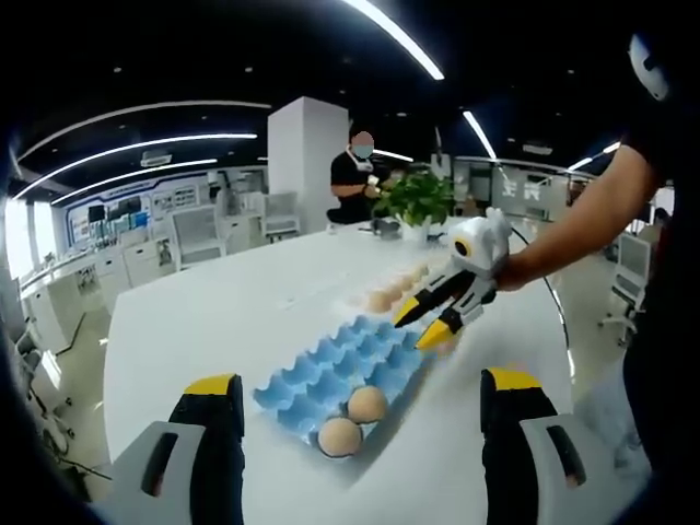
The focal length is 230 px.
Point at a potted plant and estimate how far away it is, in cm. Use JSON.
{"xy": [419, 199], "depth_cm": 90.4}
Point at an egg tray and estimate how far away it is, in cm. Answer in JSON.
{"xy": [370, 352], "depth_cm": 31.3}
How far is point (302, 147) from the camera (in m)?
3.119
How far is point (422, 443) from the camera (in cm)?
19.0
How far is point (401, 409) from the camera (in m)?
0.240
